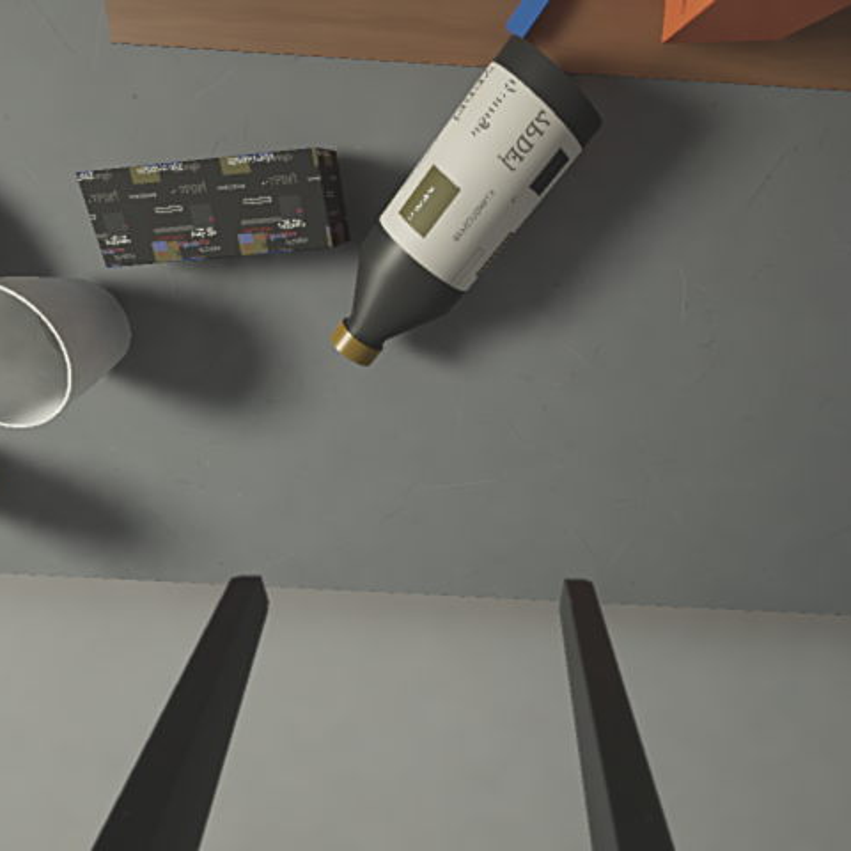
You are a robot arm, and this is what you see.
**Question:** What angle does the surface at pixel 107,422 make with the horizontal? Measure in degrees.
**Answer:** 0

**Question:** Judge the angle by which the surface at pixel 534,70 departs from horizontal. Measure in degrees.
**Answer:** 21

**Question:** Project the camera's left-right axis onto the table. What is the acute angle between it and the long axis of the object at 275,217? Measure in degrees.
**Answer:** 7

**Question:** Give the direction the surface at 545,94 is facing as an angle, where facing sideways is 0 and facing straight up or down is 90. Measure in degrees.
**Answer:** 89

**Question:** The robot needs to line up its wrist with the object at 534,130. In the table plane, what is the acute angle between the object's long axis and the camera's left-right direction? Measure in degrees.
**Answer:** 52

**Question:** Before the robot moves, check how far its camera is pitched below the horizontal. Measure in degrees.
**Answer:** 66

